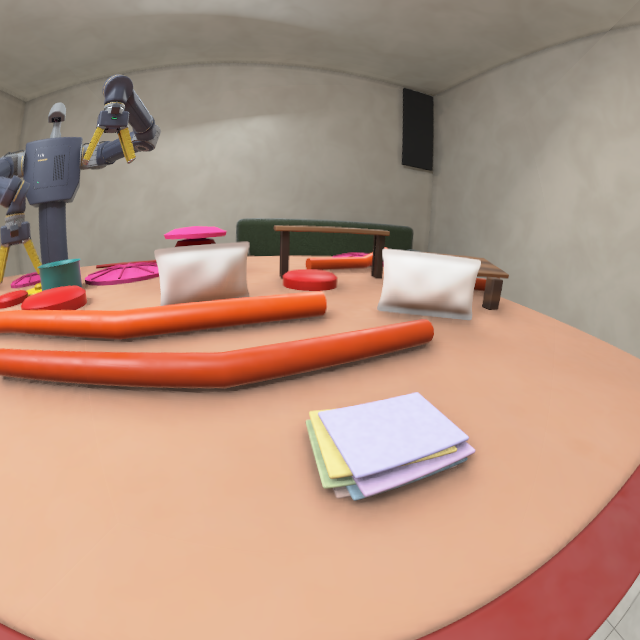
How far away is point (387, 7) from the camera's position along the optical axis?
1.24 metres

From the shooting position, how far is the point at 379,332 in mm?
301

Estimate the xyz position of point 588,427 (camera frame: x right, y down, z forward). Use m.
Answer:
(0.233, 0.093, 0.174)

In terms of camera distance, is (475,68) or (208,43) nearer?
(208,43)

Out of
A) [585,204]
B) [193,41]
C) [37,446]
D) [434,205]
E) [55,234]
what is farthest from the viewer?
[434,205]

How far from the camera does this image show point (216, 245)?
435 mm

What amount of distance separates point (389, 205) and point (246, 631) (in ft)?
10.92

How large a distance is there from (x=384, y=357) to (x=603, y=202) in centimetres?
208.8

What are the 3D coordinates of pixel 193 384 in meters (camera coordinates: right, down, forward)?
(-0.102, 0.052, 0.223)

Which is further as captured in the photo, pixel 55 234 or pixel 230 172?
pixel 230 172

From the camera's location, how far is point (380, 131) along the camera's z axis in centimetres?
270.9

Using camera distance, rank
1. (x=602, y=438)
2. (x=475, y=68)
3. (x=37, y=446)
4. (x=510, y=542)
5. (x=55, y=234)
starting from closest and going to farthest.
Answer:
(x=510, y=542) < (x=37, y=446) < (x=602, y=438) < (x=55, y=234) < (x=475, y=68)

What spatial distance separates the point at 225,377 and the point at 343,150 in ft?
10.03

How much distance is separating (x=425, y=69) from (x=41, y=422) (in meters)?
3.43

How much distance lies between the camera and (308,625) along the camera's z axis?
0.07 meters

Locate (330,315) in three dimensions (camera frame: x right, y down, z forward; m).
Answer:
(0.015, -0.007, 0.441)

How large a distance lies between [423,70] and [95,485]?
11.312 ft

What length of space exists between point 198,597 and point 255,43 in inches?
122.61

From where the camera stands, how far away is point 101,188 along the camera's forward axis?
86.93 inches

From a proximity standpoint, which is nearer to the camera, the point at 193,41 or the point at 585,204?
the point at 585,204

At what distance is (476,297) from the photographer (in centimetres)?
61.8

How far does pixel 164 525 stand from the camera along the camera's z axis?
0.11 m

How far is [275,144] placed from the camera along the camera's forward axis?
2.53m
